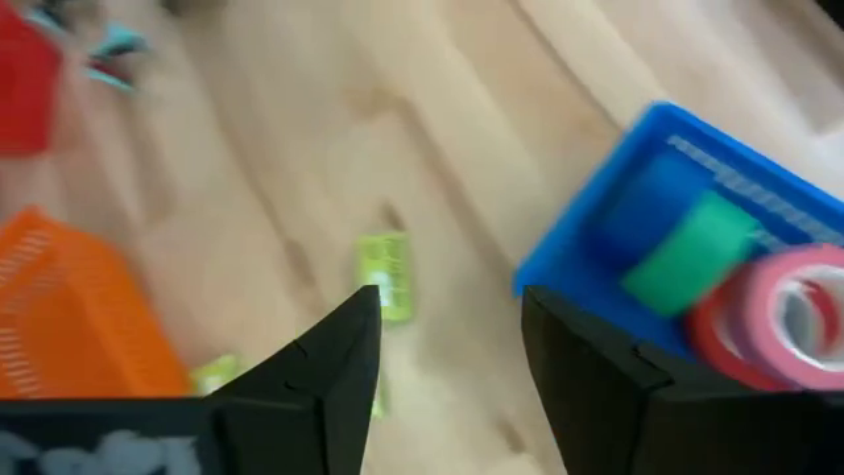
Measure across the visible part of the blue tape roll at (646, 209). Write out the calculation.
Physical size ~ 2.8 cm
Endpoints: (623, 185), (671, 230)
Size in the image = sqrt((671 - 623)**2 + (230 - 185)**2) = 66 px
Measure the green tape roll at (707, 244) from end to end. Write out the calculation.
Physical size ~ 5.7 cm
Endpoints: (647, 305), (740, 210)
Size in the image = sqrt((740 - 647)**2 + (305 - 210)**2) = 133 px
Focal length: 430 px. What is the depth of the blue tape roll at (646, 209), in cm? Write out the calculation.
Depth = focal length * physical size / size in the image = 430 * 2.8 / 66 = 18.2 cm
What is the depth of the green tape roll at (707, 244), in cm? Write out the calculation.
Depth = focal length * physical size / size in the image = 430 * 5.7 / 133 = 18.4 cm
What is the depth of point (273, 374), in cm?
6.3
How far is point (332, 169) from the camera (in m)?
0.287
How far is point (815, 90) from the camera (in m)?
0.241
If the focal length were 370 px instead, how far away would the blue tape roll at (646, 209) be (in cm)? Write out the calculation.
Depth = focal length * physical size / size in the image = 370 * 2.8 / 66 = 15.7 cm
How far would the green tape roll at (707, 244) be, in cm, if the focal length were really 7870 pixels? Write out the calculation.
Depth = focal length * physical size / size in the image = 7870 * 5.7 / 133 = 337.3 cm
